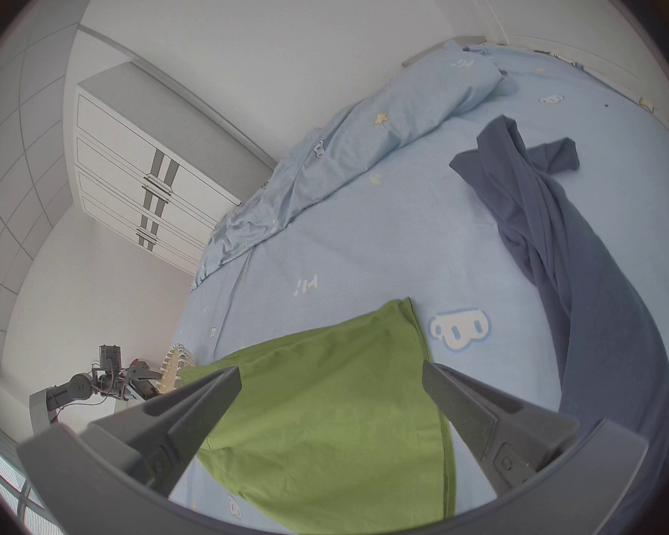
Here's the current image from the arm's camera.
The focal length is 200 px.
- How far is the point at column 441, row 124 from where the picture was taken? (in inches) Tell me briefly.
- It's about 11.6in away.
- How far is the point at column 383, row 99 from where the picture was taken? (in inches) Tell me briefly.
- It's about 14.0in away.
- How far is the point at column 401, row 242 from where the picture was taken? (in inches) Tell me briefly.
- It's about 9.3in away.
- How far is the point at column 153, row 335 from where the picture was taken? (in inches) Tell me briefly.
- It's about 86.6in away.
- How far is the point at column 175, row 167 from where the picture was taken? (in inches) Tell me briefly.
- It's about 35.9in away.
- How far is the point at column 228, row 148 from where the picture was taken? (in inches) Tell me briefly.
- It's about 46.2in away.
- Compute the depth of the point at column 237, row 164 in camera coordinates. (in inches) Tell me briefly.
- Close to 47.4in.
